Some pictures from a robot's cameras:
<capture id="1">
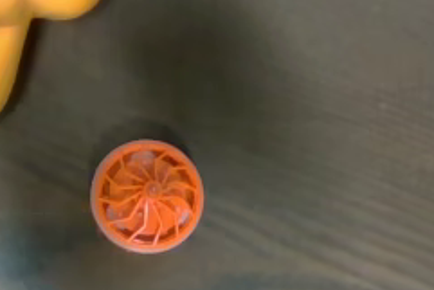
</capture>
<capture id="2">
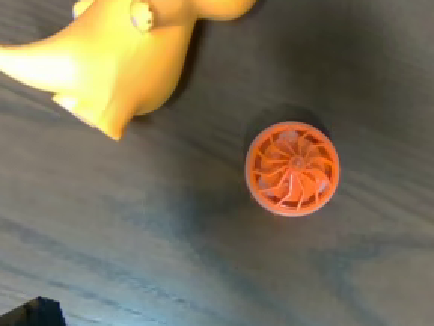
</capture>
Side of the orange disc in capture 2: right.
